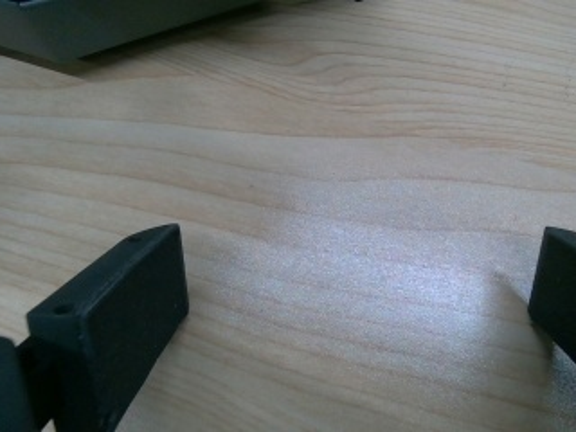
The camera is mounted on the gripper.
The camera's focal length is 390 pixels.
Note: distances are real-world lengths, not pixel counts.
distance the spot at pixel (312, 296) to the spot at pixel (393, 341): 0.018 meters
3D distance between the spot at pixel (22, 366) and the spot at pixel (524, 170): 0.102 meters
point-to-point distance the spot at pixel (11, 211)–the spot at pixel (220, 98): 0.054 meters
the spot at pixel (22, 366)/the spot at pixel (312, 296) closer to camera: The spot at pixel (22, 366)
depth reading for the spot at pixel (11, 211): 0.092 meters
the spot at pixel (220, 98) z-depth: 0.103 meters
